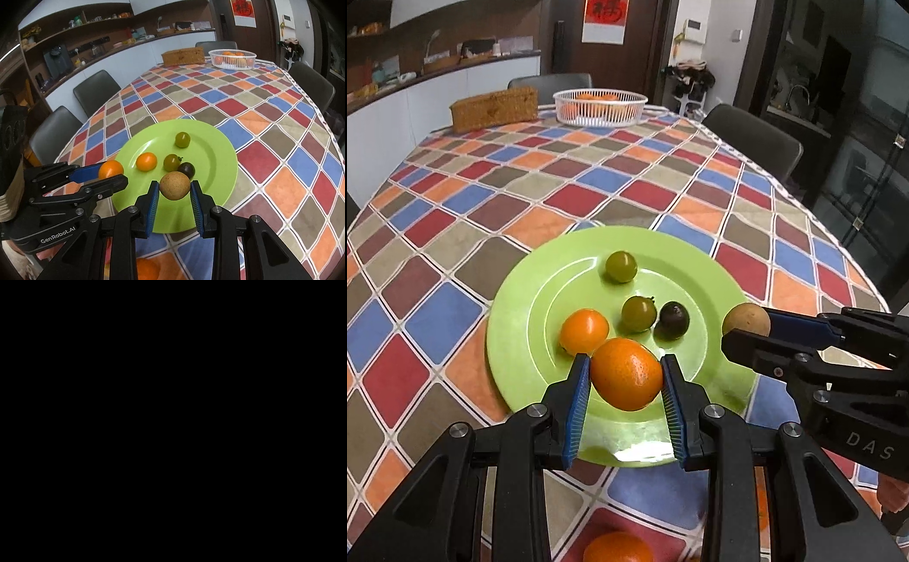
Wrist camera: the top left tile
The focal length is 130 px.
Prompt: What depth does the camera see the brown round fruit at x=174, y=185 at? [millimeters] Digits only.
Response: 108

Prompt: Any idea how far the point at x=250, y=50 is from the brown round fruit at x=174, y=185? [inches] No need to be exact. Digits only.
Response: 90

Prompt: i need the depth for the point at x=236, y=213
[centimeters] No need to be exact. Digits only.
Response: 15

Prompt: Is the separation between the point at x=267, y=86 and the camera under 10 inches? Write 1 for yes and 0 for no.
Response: 0

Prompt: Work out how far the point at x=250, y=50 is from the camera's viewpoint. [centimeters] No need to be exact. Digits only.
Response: 136

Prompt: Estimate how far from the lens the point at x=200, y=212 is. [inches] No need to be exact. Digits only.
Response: 3

